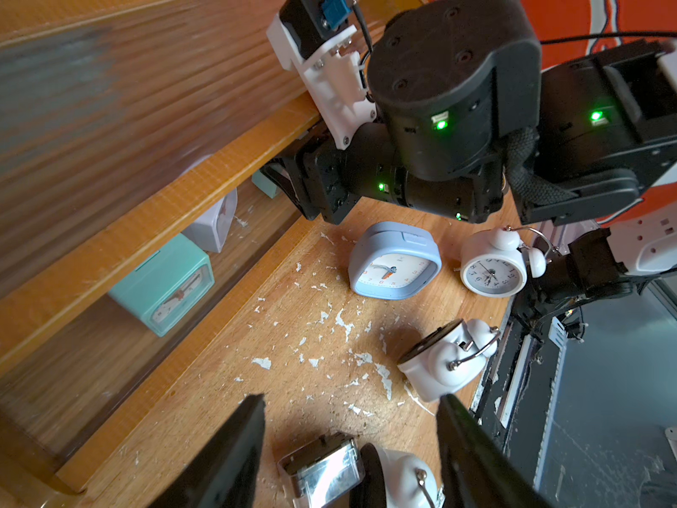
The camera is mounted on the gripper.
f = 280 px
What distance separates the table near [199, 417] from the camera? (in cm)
25.2 cm

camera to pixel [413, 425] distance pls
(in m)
0.320 m

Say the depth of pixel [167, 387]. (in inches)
9.1 in

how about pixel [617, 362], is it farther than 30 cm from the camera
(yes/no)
Yes

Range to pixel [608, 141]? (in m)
0.137 m

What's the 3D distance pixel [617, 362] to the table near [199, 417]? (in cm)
67.5 cm

